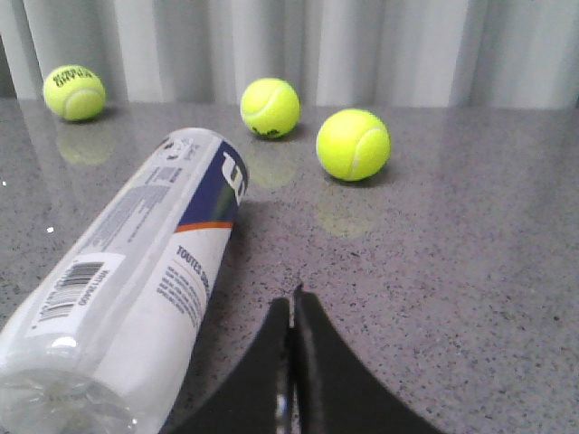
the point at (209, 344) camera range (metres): 0.244
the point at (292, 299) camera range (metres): 0.275
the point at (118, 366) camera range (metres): 0.158
